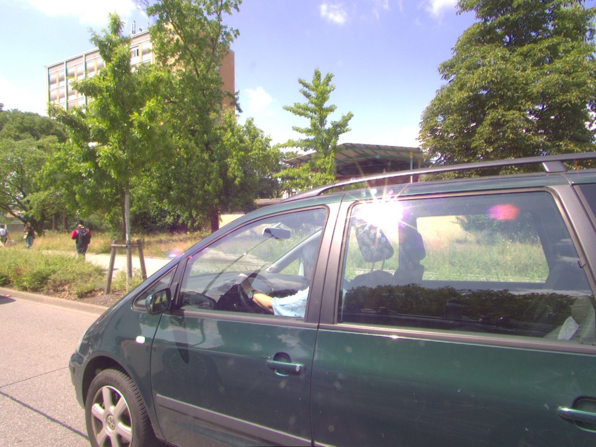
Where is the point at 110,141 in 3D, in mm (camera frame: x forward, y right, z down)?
(7551, -3927, -1652)

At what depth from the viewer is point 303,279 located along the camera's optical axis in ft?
11.4

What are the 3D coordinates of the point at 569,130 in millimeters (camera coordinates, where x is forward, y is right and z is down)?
(12765, 9179, -3006)

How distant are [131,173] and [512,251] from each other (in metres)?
7.44

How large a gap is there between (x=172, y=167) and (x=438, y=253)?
21451 mm

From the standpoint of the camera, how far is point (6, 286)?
9417mm

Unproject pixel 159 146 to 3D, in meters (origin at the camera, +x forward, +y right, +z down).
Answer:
(8.01, -3.06, -1.64)

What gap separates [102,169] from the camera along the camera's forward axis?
295 inches

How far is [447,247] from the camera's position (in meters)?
1.42

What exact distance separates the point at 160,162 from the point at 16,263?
5.10m

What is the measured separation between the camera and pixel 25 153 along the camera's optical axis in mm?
26561

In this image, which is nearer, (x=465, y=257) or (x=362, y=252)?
(x=465, y=257)

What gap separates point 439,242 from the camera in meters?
1.50

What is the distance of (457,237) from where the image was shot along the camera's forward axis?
1.48 m

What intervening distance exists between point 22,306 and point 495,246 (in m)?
8.99

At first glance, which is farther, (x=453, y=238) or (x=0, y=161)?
(x=0, y=161)

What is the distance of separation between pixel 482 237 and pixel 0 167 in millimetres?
36423

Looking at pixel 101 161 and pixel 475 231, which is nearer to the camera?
pixel 475 231

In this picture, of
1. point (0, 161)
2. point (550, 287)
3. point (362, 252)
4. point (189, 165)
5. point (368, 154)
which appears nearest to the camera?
point (362, 252)

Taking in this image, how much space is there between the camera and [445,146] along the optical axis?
1483 cm

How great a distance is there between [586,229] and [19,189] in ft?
125

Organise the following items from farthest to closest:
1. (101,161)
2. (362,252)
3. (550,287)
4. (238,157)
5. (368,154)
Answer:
(368,154)
(238,157)
(101,161)
(550,287)
(362,252)

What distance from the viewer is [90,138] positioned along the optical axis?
7192 millimetres
